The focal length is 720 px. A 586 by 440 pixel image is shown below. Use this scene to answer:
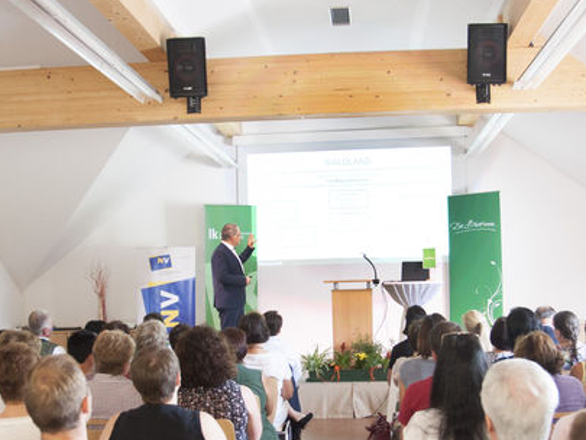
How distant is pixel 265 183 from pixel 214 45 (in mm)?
2929

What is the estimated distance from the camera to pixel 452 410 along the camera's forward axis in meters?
2.43

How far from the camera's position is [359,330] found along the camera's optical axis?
25.9 ft

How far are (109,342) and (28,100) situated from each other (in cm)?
346

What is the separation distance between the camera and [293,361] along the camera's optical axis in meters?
5.30

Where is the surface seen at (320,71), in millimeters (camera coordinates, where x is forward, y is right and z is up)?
(6112, 236, 1245)

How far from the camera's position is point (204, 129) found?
8.92 meters

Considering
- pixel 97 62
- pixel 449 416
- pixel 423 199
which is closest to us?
pixel 449 416

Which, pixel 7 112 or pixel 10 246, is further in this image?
pixel 10 246

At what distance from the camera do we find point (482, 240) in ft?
29.5

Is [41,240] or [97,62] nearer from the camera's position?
[97,62]

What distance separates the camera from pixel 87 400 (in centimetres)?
204

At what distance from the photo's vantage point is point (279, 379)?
4545 millimetres

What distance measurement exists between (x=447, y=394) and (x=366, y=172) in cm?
701

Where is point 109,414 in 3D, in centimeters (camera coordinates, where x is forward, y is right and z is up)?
(329, -84, -89)

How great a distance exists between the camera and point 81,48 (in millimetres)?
4763

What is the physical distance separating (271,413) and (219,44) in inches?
161

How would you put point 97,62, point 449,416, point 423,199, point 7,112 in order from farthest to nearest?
point 423,199 > point 7,112 > point 97,62 > point 449,416

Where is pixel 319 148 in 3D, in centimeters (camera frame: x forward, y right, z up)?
(1008, 37, 99)

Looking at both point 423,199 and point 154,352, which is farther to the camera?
point 423,199

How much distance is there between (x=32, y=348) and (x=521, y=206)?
8105mm

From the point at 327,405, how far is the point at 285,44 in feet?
12.0

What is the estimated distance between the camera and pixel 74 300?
10198 mm
